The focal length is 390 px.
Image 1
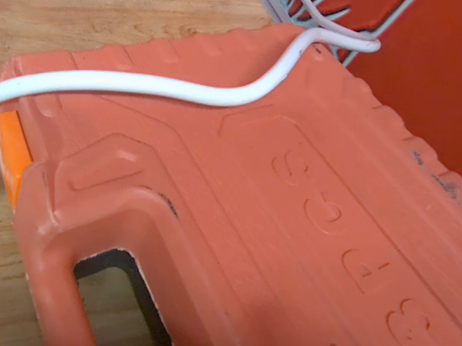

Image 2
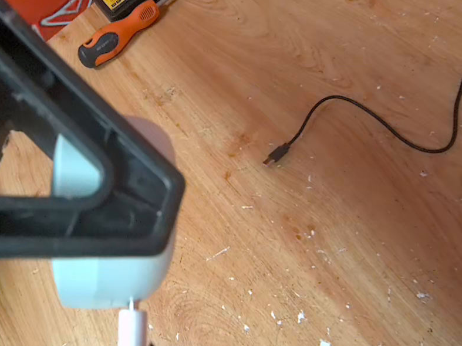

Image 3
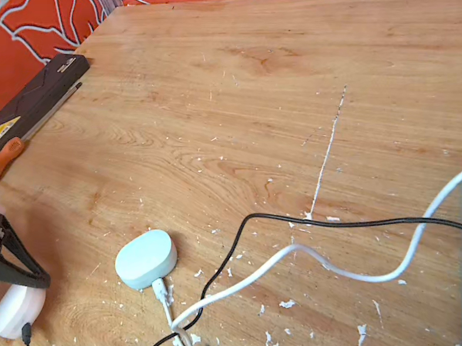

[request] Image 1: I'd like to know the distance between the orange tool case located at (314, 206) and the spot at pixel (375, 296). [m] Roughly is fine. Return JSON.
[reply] {"value_m": 0.03}
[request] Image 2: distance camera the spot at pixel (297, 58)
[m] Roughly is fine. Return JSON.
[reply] {"value_m": 0.40}
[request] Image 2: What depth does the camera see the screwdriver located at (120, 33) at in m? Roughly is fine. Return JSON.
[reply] {"value_m": 0.45}
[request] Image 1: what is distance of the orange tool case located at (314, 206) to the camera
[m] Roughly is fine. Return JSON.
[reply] {"value_m": 0.17}
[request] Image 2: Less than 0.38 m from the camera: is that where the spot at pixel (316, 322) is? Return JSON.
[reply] {"value": true}
